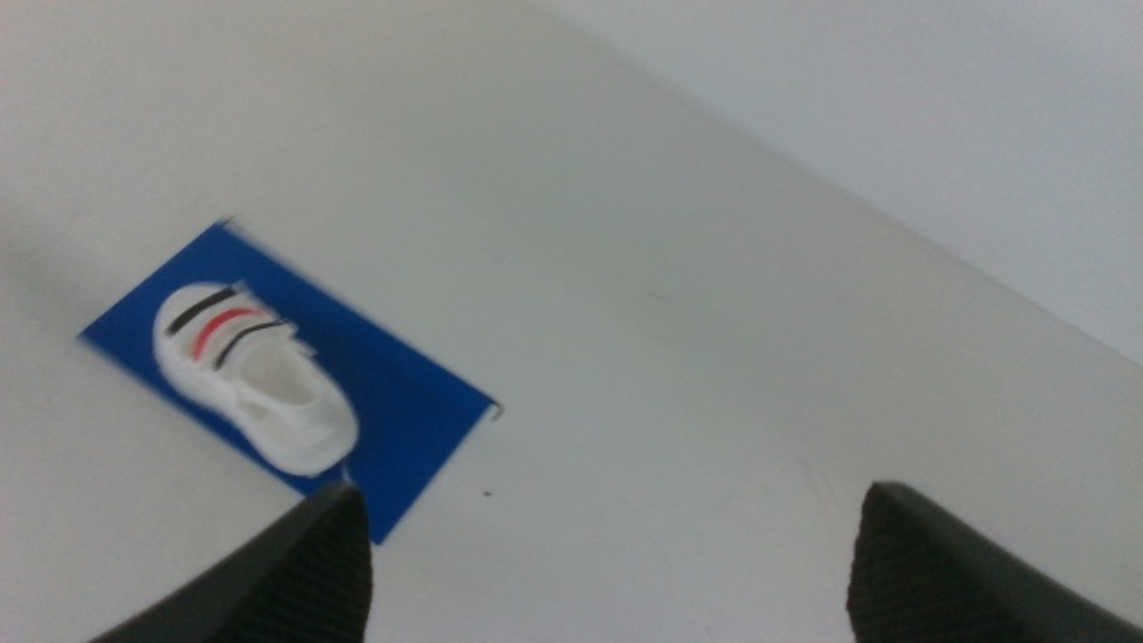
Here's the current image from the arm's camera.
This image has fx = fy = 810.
would the mat @ <402, 402> be more than 20 cm across
Return JSON. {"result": false}
